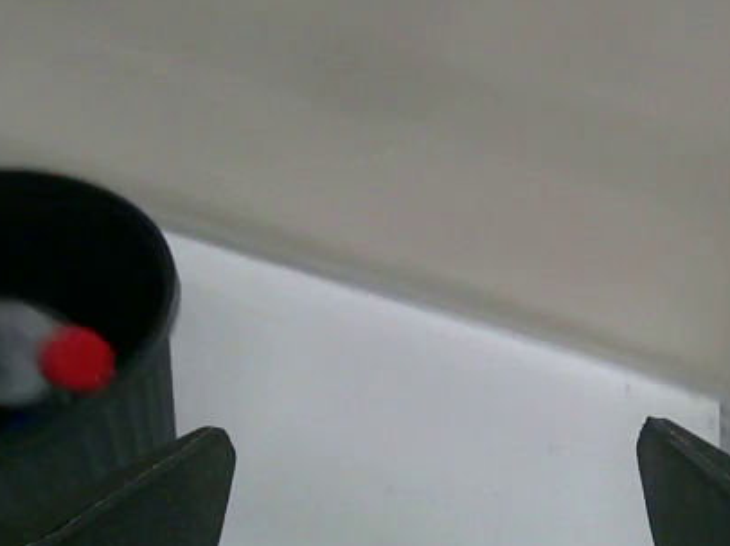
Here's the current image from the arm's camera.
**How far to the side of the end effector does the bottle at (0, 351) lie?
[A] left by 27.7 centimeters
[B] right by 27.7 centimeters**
A

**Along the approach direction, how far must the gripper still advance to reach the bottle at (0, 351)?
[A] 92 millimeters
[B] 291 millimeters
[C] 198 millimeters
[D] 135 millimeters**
C

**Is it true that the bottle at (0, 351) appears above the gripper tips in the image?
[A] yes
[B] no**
A

